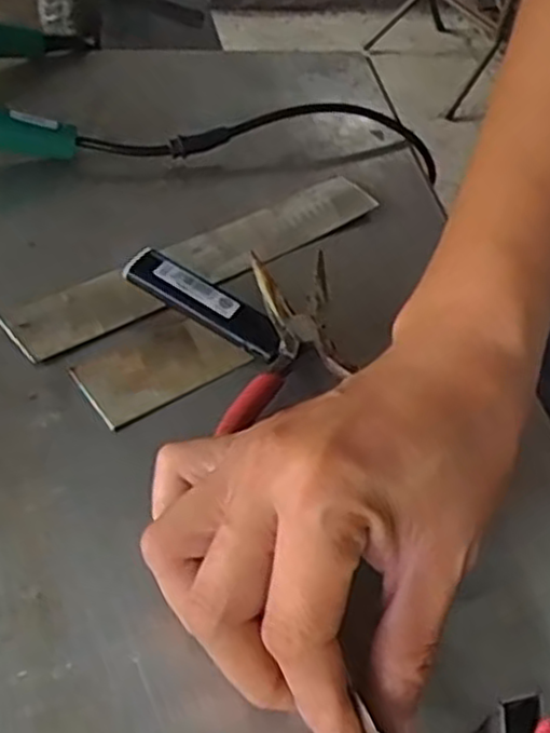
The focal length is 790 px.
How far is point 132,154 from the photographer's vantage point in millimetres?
463

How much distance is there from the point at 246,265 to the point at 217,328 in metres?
0.063

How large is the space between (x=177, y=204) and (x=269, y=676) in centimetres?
28.2

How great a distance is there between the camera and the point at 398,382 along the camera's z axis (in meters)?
0.264

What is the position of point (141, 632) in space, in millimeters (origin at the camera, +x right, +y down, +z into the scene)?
(-46, 91, 278)

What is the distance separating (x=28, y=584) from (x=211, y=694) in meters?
0.076

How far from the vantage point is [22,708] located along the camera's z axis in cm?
25.9

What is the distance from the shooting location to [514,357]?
273mm

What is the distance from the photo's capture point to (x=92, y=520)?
0.306 m

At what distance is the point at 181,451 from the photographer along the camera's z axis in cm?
29.2

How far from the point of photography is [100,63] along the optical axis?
0.553m

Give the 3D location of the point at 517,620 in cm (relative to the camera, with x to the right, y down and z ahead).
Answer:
(8.7, 9.1, 29.2)

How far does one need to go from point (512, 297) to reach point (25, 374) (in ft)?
0.683

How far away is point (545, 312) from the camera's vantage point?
29.3cm

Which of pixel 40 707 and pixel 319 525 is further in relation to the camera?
pixel 40 707

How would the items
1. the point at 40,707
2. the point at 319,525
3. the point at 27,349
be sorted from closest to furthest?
the point at 319,525
the point at 40,707
the point at 27,349

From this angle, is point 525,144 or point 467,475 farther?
point 525,144

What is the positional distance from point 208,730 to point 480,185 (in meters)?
0.231

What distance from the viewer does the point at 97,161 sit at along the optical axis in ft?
1.517

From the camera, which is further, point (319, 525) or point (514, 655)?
point (514, 655)

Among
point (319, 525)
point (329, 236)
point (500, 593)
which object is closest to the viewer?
point (319, 525)

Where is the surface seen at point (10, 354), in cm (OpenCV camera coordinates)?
(-11.8, -0.5, 35.5)

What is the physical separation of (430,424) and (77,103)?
36.9 cm
